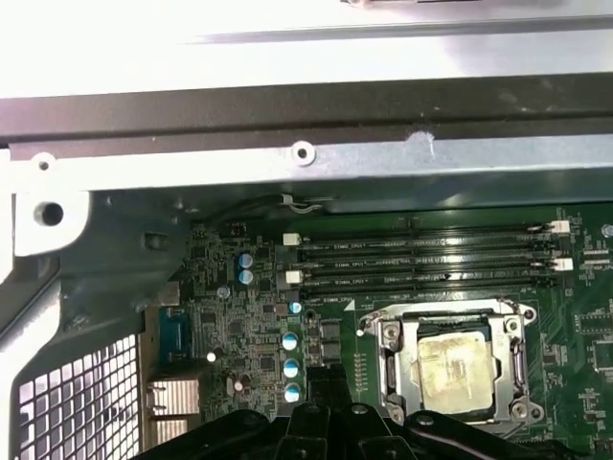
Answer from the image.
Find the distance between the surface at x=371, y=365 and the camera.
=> 21.6 centimetres
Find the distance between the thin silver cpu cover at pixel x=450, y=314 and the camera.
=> 21.6 centimetres
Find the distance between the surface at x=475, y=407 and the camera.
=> 20.8 centimetres
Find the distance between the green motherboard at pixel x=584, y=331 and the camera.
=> 21.9 centimetres
